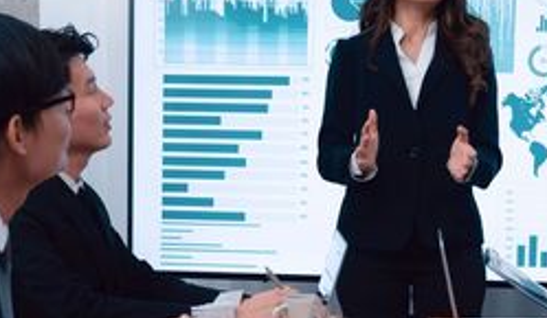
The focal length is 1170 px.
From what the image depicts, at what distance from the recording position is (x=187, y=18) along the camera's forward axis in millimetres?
3871

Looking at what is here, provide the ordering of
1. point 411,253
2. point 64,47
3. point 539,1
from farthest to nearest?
1. point 539,1
2. point 411,253
3. point 64,47

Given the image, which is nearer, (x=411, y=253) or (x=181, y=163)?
(x=411, y=253)

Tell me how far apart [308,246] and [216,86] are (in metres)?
0.60

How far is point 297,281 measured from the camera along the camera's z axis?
3880mm

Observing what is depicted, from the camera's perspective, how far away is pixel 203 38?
387 cm

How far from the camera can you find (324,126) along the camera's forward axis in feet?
9.73

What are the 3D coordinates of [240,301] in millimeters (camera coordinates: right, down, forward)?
(-65, 282, 2316)

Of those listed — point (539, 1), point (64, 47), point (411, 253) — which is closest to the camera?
point (64, 47)

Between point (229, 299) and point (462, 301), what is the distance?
754 mm

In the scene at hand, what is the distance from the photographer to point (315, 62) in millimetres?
3820

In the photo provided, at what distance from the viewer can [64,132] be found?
1764 millimetres

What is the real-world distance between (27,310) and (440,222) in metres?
1.20

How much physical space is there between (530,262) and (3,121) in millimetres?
2426

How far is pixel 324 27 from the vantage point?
381cm

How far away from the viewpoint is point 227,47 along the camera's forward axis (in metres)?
3.86

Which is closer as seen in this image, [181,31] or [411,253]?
[411,253]

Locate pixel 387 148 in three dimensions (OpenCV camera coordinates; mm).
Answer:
(289, -28, 2972)

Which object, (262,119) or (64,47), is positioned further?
(262,119)

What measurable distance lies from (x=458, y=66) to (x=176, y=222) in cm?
130

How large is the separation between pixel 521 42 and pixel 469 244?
1.03 metres

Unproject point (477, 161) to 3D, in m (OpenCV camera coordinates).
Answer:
(0.48, 0.00, 2.77)

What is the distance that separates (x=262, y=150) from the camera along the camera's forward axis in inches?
152
